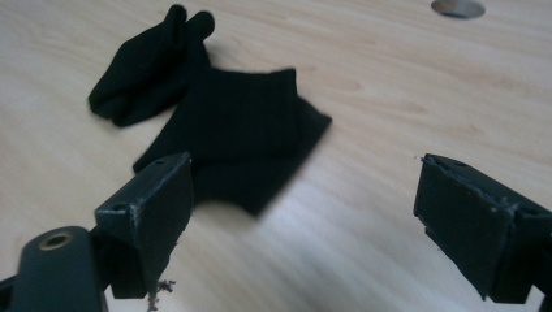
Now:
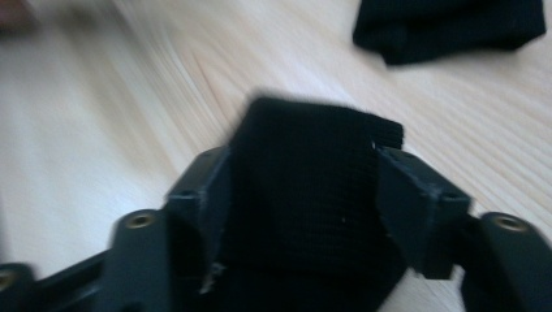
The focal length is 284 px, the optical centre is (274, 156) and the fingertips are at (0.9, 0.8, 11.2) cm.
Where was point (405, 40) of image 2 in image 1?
[125, 106]
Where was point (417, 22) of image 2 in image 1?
[133, 93]
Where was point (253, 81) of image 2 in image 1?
out of view
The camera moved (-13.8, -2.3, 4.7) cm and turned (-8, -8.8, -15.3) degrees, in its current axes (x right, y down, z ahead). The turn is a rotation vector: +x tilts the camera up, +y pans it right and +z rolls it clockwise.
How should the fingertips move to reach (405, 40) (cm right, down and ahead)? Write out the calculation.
Match in image 1: (125, 106)
Lens distortion: small
Corrected for the turn = (125, 106) rotated by (8, 8.8, 15.3) degrees = (194, 37)
Shift in x = 194 − 405 = -211 px
Pixels from centre = 194 − 274 = -80 px
Depth = (focal length × move right − pixels from centre × move ahead) / shift = (284 × (-13.8) − (-80) × 4.7) / (-211) = (-3919.2 − (-376)) / (-211) = -3543.2 / (-211) = 16.8 cm
Right of the camera = (x − centre x) × depth / focal length = (405 − 274) × 16.8 / 284 = 7.7 cm
Down from the camera = (y − centre y) × depth / focal length = (40 − 156) × 16.8 / 284 = -6.9 cm
From the fingertips = (right, down, depth) − fingertips = (7.7, -6.9, 16.8) − (0.9, 0.8, 11.2) = (6.8, -7.7, 5.6) cm
Between the fingers? no
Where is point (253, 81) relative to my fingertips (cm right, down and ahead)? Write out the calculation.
Match in image 1: out of view, so can't triangulate
Depth by eye ≈ 17.1 cm
Right of the camera = (x − centre x) × depth / focal length = (253 − 274) × 17.1 / 284 = -1.3 cm
Down from the camera = (y − centre y) × depth / focal length = (81 − 156) × 17.1 / 284 = -4.5 cm
From the fingertips = (right, down, depth) − fingertips = (-1.3, -4.5, 17.1) − (0.9, 0.8, 11.2) = (-2.2, -5.3, 5.9) cm
Between the fingers? no
